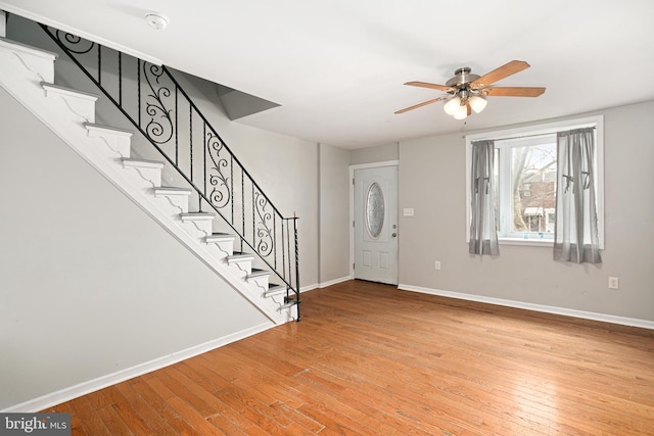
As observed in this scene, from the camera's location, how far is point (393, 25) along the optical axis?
2098mm

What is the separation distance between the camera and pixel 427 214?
5.16 metres

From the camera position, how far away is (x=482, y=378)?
2537 mm

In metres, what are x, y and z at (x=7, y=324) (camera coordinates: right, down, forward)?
(-2.03, 0.68, 2.05)

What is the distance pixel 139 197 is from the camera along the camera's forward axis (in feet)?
8.53

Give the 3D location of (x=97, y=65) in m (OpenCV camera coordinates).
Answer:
(-2.36, -1.57, 3.31)

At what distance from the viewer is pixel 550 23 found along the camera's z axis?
2064 millimetres

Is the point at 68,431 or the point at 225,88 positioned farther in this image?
the point at 225,88

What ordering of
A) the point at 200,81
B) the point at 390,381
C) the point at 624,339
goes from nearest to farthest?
the point at 390,381 → the point at 624,339 → the point at 200,81

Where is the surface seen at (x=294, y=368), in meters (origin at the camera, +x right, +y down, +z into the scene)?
(-0.27, 1.28, 2.73)

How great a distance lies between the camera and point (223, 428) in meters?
1.98

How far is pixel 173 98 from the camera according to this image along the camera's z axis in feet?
12.8

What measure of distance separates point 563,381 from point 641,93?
299 cm

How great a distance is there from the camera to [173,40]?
230 cm

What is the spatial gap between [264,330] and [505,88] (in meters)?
3.22

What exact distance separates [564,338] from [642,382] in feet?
2.77

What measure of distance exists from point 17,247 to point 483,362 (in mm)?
3602

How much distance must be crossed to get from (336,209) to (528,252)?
3056mm

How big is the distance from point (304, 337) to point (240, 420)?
1.36 meters

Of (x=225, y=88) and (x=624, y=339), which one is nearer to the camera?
(x=624, y=339)

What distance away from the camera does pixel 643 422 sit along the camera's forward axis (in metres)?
2.00

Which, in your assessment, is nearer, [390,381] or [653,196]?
[390,381]

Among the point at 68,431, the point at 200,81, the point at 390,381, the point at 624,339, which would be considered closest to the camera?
the point at 68,431
